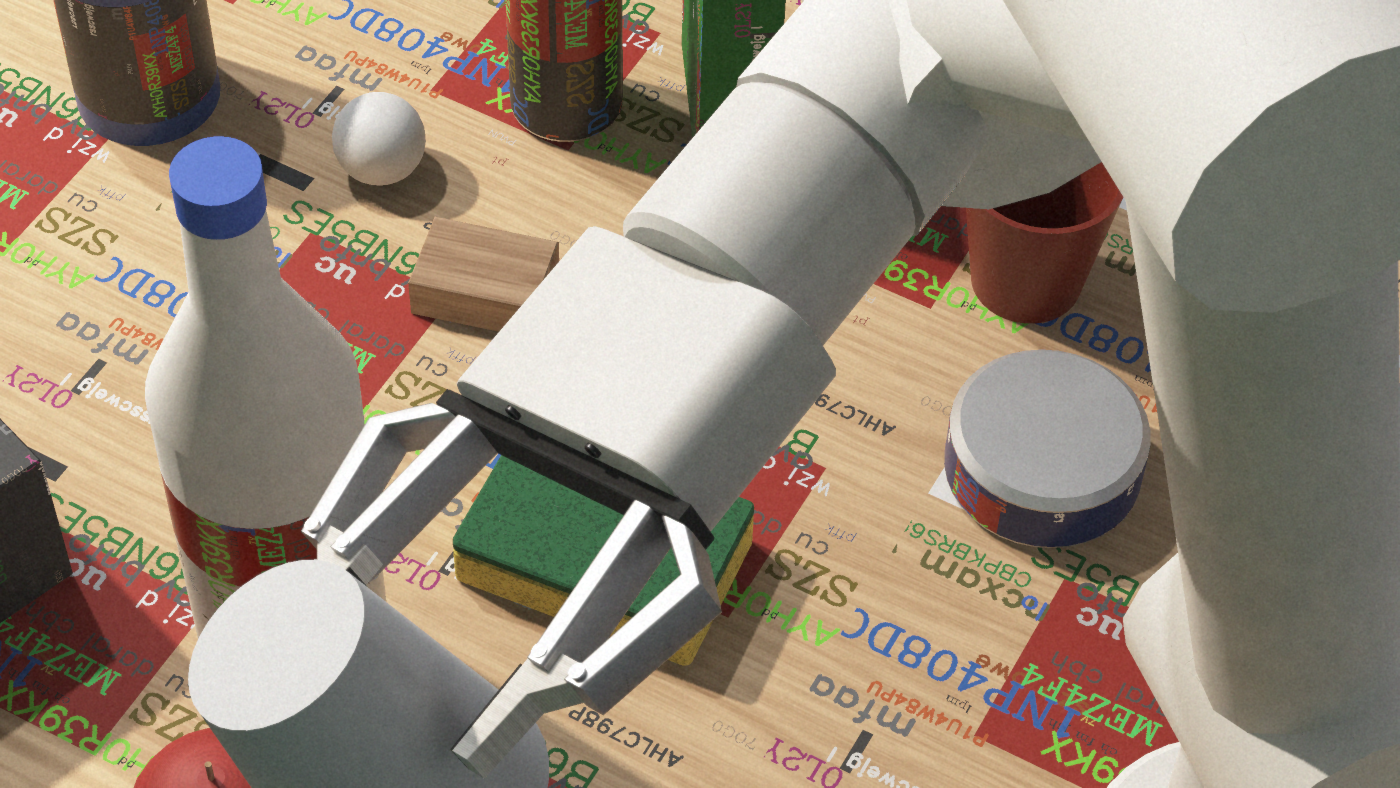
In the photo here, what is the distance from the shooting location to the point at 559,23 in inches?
50.47

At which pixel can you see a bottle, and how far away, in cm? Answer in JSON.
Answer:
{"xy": [243, 387], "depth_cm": 98.9}

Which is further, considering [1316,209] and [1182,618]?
[1182,618]

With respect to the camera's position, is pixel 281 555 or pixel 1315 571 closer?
pixel 1315 571

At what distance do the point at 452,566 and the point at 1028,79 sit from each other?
1.726 ft

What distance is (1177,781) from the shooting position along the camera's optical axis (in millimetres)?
1035

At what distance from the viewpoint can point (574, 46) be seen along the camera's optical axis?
4.247 ft

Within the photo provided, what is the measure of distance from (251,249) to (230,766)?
0.734 feet

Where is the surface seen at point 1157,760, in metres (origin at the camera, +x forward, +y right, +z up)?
(1.117, 0.178, -0.142)

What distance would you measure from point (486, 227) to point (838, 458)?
191 mm

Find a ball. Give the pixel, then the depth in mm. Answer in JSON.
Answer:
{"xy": [378, 138], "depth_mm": 1299}

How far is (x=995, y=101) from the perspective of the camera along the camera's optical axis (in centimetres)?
78.0

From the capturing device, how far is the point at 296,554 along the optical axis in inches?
41.43

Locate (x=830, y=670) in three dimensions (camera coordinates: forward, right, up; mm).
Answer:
(1179, 53, -113)

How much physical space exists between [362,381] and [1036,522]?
11.86 inches

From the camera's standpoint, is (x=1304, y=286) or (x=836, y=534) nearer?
(x=1304, y=286)

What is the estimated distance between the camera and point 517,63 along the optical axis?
131.8 cm

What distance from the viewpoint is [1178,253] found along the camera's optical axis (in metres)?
0.66

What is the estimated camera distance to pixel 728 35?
4.128ft
